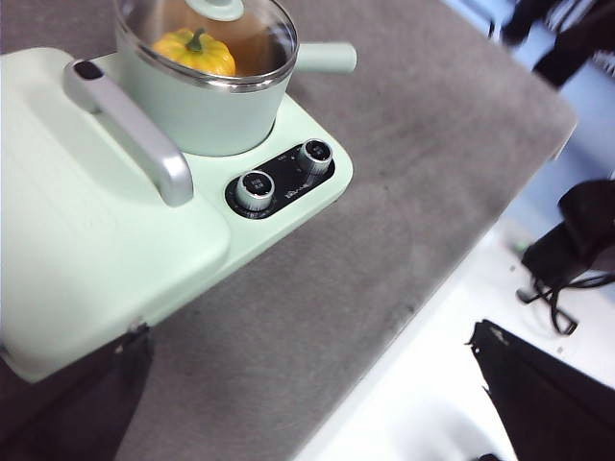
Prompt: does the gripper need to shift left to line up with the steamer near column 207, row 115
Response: Yes

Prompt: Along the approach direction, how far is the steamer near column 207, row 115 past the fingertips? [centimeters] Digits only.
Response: 27.2

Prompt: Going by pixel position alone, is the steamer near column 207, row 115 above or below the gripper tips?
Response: Above

